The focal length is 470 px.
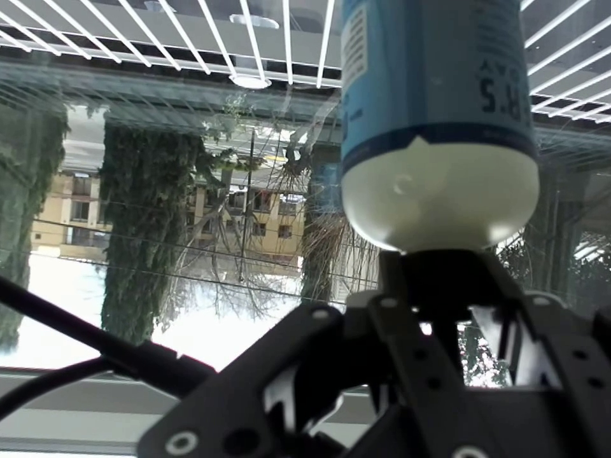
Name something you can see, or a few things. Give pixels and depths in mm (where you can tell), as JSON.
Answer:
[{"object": "black cable", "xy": [67, 317]}, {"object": "blue bottle", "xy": [435, 83], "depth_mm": 137}]

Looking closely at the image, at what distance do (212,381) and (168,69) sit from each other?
44.1 cm

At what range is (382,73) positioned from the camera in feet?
0.478

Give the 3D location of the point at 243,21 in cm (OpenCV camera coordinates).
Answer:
(-4.2, -14.1, 32.4)

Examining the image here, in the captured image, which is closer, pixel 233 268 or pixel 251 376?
pixel 251 376

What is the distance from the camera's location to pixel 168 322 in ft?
1.682

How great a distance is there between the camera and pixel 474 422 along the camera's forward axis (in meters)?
0.073

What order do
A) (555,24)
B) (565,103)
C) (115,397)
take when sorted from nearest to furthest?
(555,24) → (565,103) → (115,397)

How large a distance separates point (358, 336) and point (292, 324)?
0.018 meters

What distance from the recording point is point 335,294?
1.691ft

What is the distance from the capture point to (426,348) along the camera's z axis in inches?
3.79

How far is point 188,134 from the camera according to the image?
49.6 cm

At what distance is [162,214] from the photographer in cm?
50.3

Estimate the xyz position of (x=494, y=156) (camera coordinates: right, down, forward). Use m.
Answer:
(0.056, -0.022, 0.134)

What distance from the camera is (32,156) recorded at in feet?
1.623

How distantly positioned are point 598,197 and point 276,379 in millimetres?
537

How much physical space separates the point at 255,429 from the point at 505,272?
0.095 meters

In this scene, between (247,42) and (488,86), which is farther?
(247,42)
